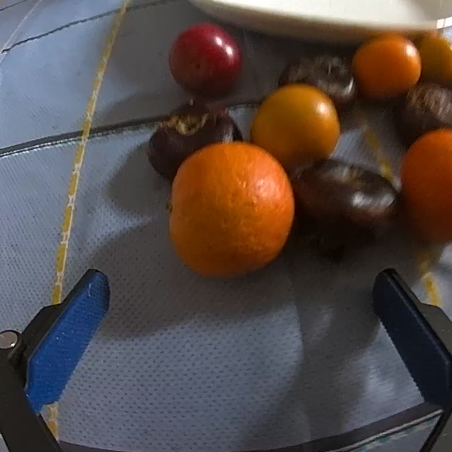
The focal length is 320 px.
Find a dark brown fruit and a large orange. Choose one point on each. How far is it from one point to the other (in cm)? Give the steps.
Dark brown fruit: pixel (344, 195), depth ≈ 10.5 cm
Large orange: pixel (232, 209), depth ≈ 9.3 cm
Difference in the image plane ≈ 3.8 cm
Depth difference = 10.5 - 9.3 = 1.2 cm
Distance = √(difference in the image plane² + depth difference²) = √(3.8² + 1.2²) = 4.0 cm
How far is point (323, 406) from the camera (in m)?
0.090
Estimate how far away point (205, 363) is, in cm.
10.3
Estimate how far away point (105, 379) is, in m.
0.100
